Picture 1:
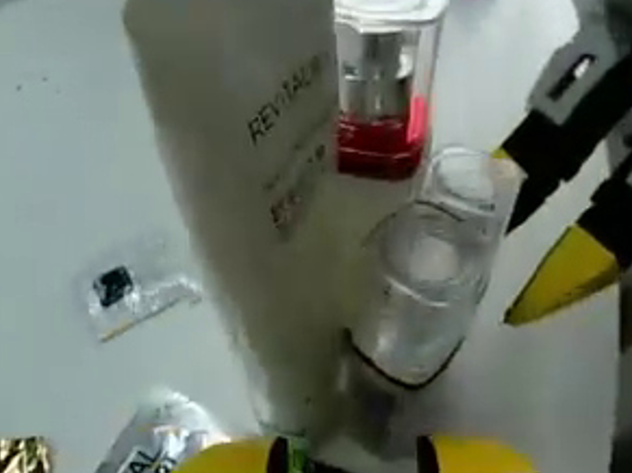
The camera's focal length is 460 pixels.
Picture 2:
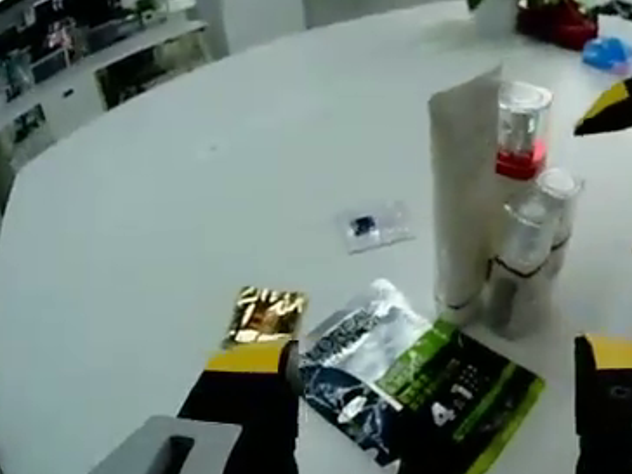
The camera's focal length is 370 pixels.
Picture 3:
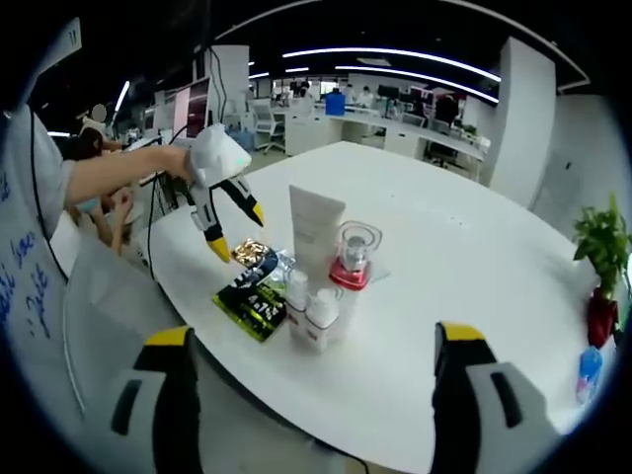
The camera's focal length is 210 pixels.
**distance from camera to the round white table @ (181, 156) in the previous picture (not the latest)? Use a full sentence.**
The round white table @ (181, 156) in the previous picture (not the latest) lies at roughly 56.1 centimeters from the camera.

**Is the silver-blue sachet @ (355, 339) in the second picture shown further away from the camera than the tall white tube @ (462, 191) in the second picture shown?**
yes

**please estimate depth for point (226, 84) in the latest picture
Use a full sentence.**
Point (226, 84) in the latest picture appears at a camera distance of 313.9 centimeters.

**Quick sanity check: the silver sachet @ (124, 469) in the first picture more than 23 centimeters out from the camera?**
no

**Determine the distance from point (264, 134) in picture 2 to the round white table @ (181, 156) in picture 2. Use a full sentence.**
The segment joining point (264, 134) in picture 2 and the round white table @ (181, 156) in picture 2 has a length of 14.4 centimeters.

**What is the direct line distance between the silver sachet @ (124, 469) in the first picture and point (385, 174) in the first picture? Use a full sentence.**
The distance from the silver sachet @ (124, 469) in the first picture to point (385, 174) in the first picture is 16.7 centimeters.

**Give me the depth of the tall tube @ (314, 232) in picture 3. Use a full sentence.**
The estimated depth of the tall tube @ (314, 232) in picture 3 from the camera is 19.6 centimeters.

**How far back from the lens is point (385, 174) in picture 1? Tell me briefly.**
Point (385, 174) in picture 1 sits 12.5 centimeters from the camera.

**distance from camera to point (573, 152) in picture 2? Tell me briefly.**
The scene depth at point (573, 152) in picture 2 is 37.8 centimeters.

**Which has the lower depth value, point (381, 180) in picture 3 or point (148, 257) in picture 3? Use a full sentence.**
Between point (148, 257) in picture 3 and point (381, 180) in picture 3, the nearer to the camera turns out to be point (148, 257) in picture 3.

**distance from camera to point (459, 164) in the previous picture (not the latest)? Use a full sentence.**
Point (459, 164) in the previous picture (not the latest) has a depth from the camera of 15.9 centimeters.

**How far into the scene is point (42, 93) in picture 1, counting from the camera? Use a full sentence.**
The z-distance from the camera to point (42, 93) in picture 1 is 42.9 centimeters.

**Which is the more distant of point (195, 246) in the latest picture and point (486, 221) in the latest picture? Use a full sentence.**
Measured from the camera, the farther of point (195, 246) in the latest picture and point (486, 221) in the latest picture is point (486, 221) in the latest picture.

